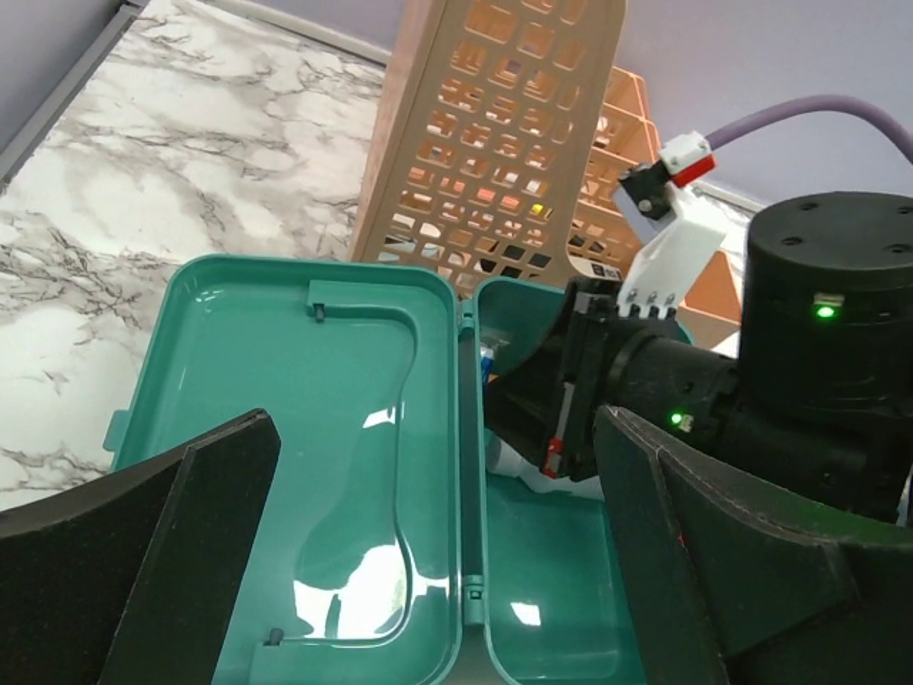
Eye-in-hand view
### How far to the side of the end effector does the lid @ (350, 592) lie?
left: 4.3 centimetres

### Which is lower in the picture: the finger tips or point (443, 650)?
point (443, 650)

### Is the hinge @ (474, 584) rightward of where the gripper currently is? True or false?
true

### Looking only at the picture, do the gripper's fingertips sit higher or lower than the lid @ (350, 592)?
higher

